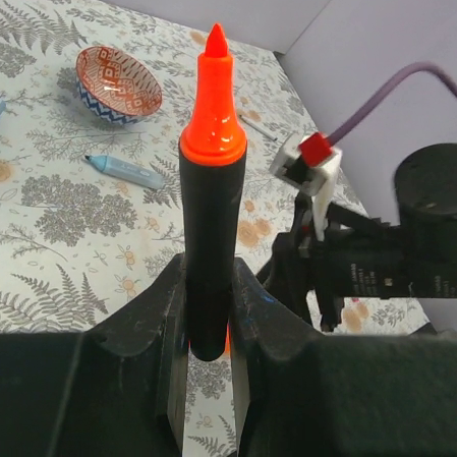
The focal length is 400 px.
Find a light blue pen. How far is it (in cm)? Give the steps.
Position in the image: (111, 166)
Edge pixels: (84, 157), (163, 183)
Apparent span = √((163 - 84)² + (183 - 157)²) = 83 px
True span ≈ 10.2 cm
Depth = focal length × true span / apparent span = 400 × 10.2 / 83 = 49.2 cm
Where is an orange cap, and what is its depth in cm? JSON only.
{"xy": [213, 140], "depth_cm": 9.1}
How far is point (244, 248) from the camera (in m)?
0.567
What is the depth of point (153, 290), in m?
0.105
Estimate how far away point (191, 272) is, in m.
0.114
